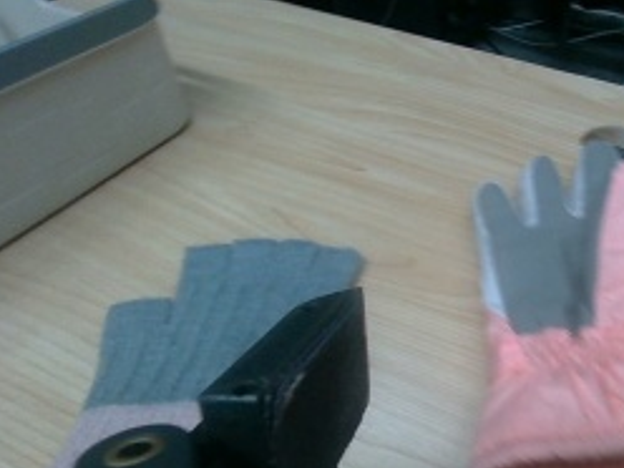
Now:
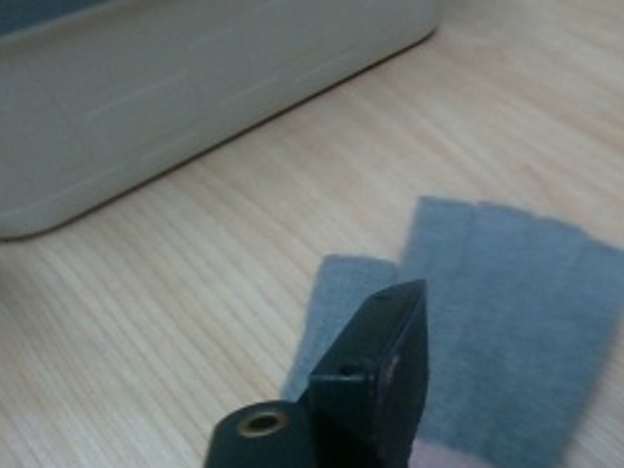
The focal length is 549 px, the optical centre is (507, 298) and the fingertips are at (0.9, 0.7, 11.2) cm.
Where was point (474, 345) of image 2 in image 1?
[234, 335]
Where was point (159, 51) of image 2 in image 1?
out of view
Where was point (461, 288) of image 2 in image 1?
[222, 301]
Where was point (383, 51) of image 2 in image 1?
[143, 147]
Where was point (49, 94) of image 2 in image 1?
out of view
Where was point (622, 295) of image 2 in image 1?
[346, 278]
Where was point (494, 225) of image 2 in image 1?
[247, 254]
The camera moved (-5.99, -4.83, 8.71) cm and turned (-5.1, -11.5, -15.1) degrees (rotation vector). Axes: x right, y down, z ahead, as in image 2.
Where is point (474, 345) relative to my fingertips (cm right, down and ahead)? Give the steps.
Same point in image 1: (234, 335)
Lens distortion: small
Without the rotation = (234, 335) rotated by (5.1, 11.5, 15.1) degrees = (365, 232)
Parallax in y = 232 − 345 = -113 px
Pixels from centre = 232 − 298 = -66 px
Depth = (focal length × move down − pixels from centre × move ahead) / parallax = (549 × (-4.83) − (-66) × 8.71) / (-113) = (-2651.67 − (-574.86)) / (-113) = -2076.81 / (-113) = 18.4 cm
Right of the camera = (x − centre x) × depth / focal length = (474 − 507) × 18.4 / 549 = -1.1 cm
Down from the camera = (y − centre y) × depth / focal length = (345 − 298) × 18.4 / 549 = 1.6 cm
From the fingertips = (right, down, depth) − fingertips = (-1.1, 1.6, 18.4) − (0.9, 0.7, 11.2) = (-2.0, 0.9, 7.2) cm
Would closing now pinch that exact spot? no
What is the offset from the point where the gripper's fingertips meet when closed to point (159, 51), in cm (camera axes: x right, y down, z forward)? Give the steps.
Same point in image 1: out of view, so can't triangulate
Estimated depth ≈ 20.3 cm
Right of the camera ≈ -13.0 cm
Down from the camera ≈ -9.3 cm
From the fingertips = (right, down, depth) − fingertips = (-13.0, -9.3, 20.3) − (0.9, 0.7, 11.2) = (-13.9, -10.0, 9.1) cm
Would closing now pinch that exact spot? no
